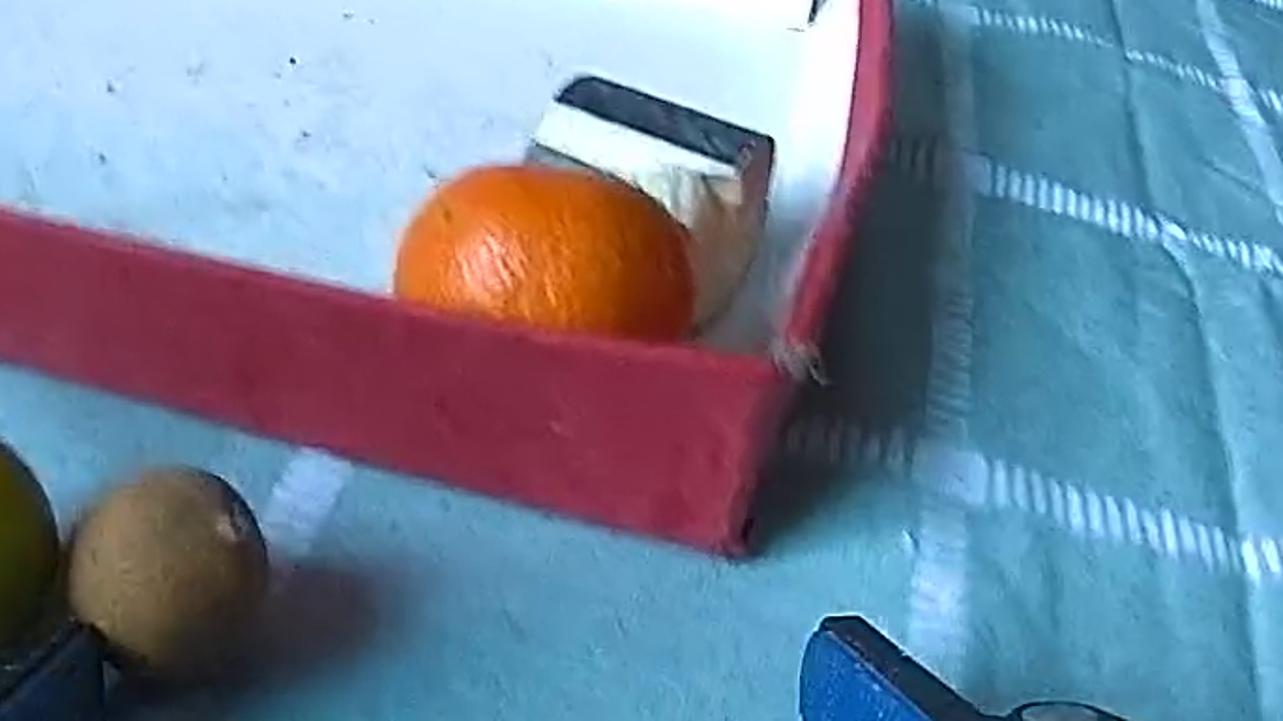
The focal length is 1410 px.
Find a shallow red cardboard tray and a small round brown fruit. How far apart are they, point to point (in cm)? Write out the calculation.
Shallow red cardboard tray: pixel (650, 441), depth ≈ 18.3 cm
Small round brown fruit: pixel (171, 559), depth ≈ 15.7 cm
Difference across the image ≈ 5.9 cm
Depth difference = 18.3 - 15.7 = 2.6 cm
Straight-line distance = √(difference across the image² + depth difference²) = √(5.9² + 2.6²) = 6.4 cm
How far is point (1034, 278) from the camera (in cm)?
26.1
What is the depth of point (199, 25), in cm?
30.8
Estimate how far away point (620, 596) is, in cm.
18.6
